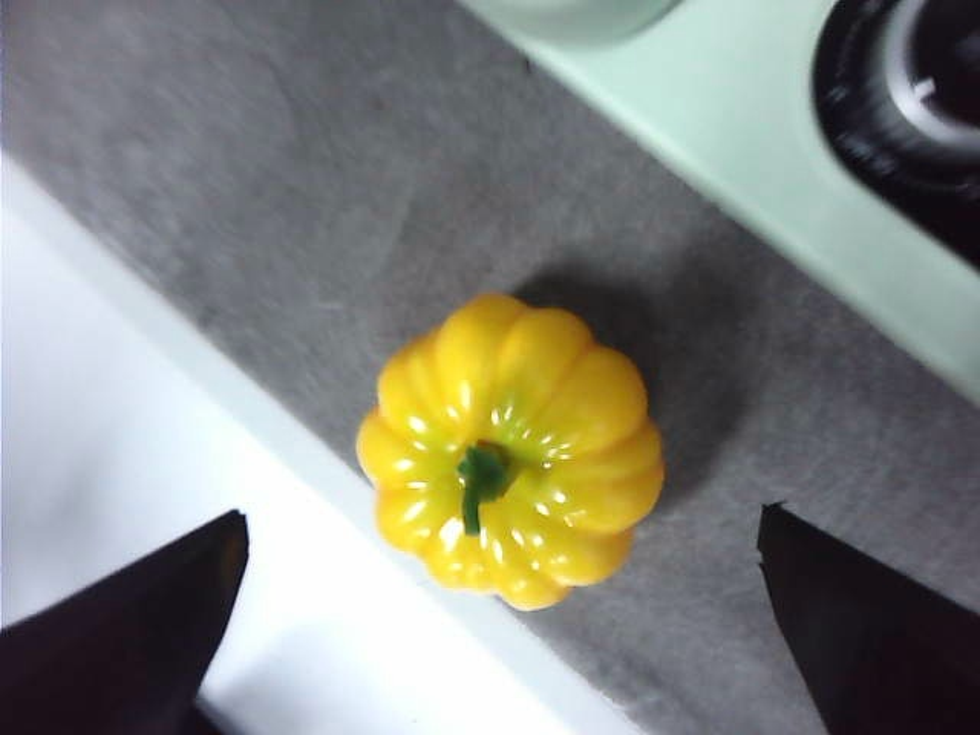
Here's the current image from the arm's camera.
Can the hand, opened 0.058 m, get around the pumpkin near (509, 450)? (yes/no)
No.
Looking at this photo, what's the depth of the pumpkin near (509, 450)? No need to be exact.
0.17 m.
